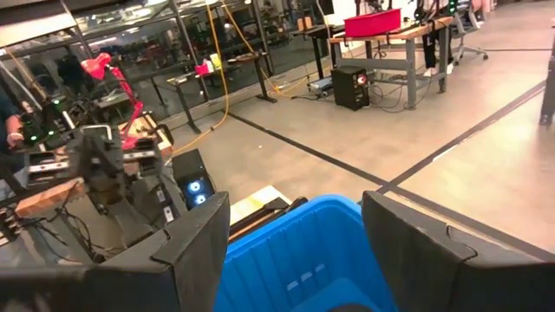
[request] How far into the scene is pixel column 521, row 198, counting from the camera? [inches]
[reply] 68.1 in.
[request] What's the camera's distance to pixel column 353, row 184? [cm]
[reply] 228.1 cm.
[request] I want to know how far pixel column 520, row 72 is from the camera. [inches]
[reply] 130.7 in.
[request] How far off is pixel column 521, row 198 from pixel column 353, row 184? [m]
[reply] 1.050 m.
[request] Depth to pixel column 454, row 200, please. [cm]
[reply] 185.1 cm.
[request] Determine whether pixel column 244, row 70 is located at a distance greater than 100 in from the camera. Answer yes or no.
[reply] Yes.
